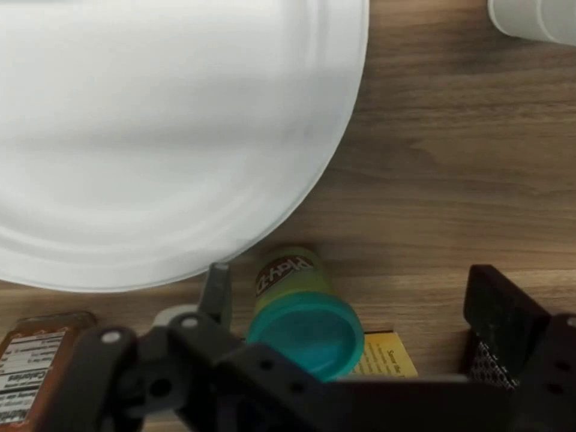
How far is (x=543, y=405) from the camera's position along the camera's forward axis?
0.265 ft

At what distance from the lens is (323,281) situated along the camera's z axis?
0.198 metres

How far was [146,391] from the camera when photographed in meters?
0.109

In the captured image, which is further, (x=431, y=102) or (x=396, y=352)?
(x=396, y=352)

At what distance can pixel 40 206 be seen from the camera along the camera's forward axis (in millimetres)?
197

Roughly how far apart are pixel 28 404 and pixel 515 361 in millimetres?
181

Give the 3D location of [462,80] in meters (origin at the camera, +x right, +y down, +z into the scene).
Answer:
(0.076, -0.060, 0.198)

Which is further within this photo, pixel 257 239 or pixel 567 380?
pixel 257 239

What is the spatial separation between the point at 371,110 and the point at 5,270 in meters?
0.179

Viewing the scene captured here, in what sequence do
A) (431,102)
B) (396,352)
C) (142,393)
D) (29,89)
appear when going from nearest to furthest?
(142,393), (29,89), (431,102), (396,352)

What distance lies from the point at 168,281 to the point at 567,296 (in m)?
0.228

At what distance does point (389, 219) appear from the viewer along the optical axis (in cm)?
22.7

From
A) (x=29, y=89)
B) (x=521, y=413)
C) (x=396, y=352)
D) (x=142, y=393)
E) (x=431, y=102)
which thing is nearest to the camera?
(x=521, y=413)

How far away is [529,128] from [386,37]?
0.275ft

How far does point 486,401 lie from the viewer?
91mm

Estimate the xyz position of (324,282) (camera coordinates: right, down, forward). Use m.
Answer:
(0.016, 0.030, 0.199)

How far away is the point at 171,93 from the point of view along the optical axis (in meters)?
0.184

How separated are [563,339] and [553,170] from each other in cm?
14.3

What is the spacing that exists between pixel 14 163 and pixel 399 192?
0.178m

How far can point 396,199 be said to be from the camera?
0.728 ft

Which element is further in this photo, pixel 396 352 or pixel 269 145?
pixel 396 352

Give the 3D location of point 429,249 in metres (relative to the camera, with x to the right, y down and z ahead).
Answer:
(0.075, 0.018, 0.238)

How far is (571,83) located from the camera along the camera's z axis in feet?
0.673
